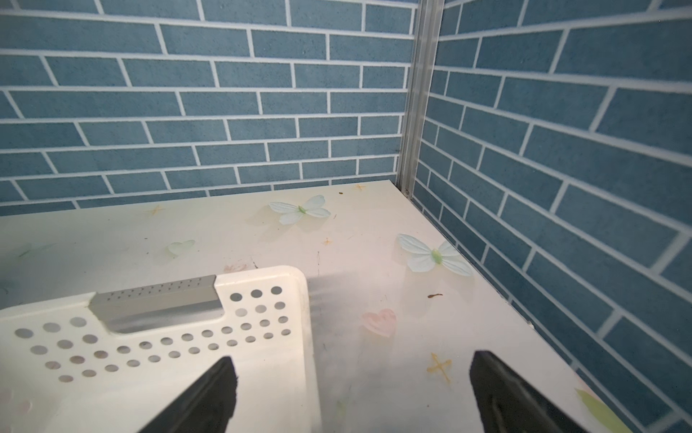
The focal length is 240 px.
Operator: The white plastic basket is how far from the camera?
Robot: The camera is 0.184 m from the white plastic basket.
